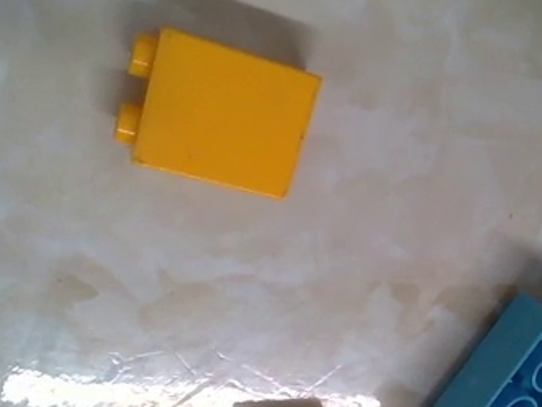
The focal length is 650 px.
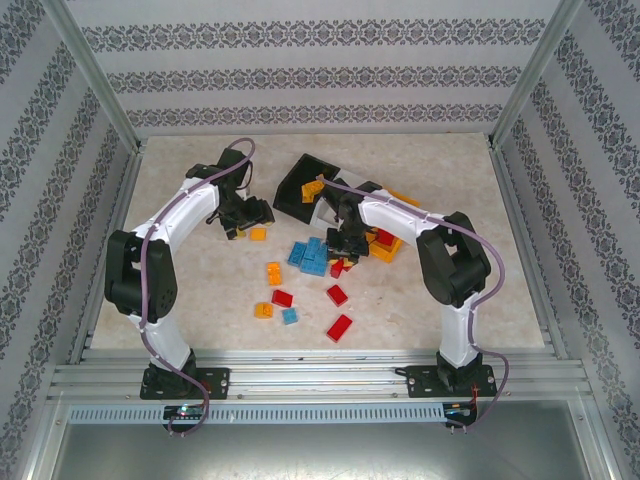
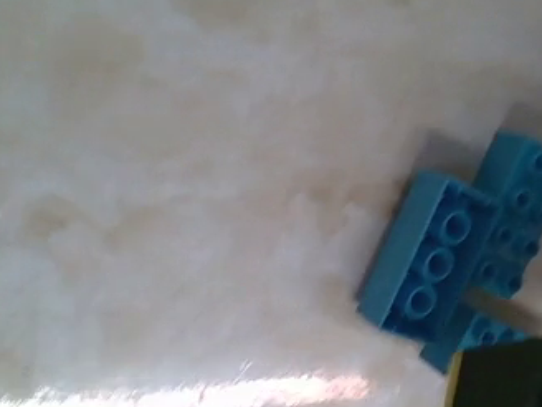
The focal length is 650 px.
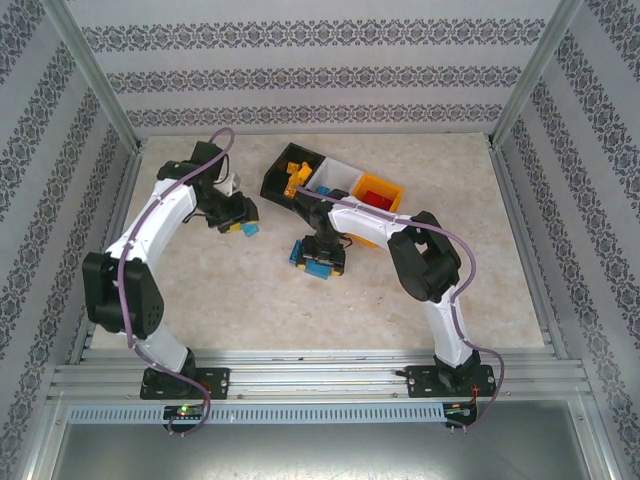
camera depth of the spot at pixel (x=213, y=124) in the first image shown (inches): 6.1
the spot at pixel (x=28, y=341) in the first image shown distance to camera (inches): 7.0
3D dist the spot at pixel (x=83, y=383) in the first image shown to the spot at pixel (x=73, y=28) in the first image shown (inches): 3.7
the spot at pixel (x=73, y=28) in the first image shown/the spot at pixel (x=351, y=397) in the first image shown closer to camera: spot at pixel (x=73, y=28) in the first image shown
